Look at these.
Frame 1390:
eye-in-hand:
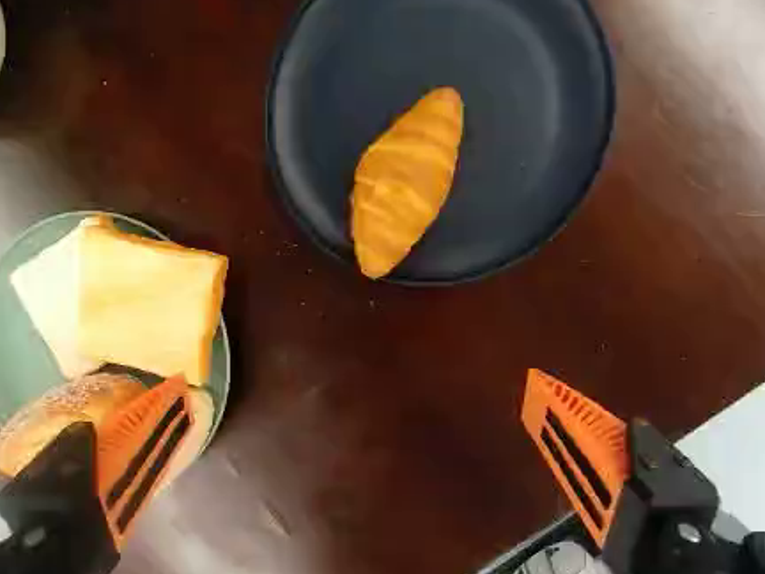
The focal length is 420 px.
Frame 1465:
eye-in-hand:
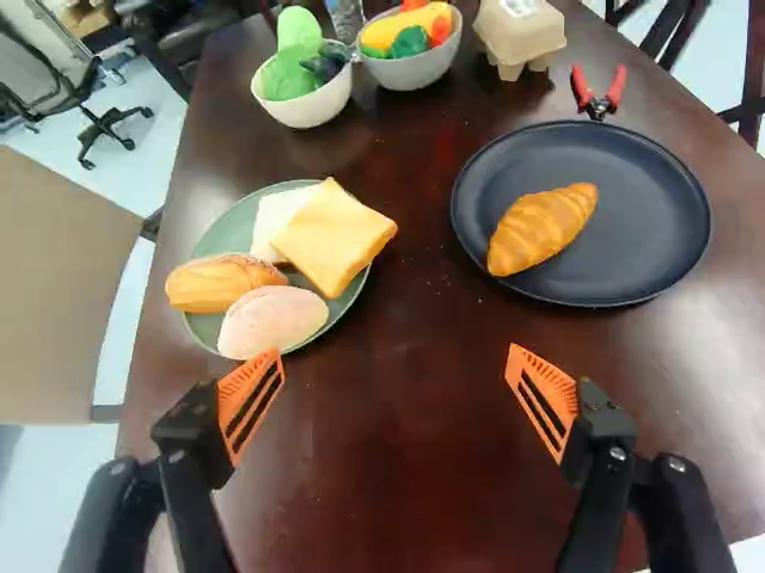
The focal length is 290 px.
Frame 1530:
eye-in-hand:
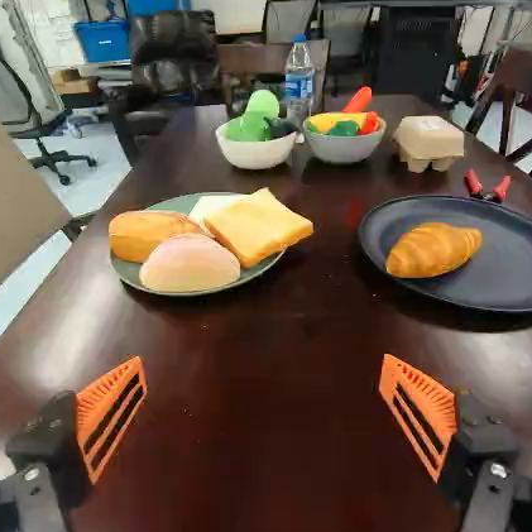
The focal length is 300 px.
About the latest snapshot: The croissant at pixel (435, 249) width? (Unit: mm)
67
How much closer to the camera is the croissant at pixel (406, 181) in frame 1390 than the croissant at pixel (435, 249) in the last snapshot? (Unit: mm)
51
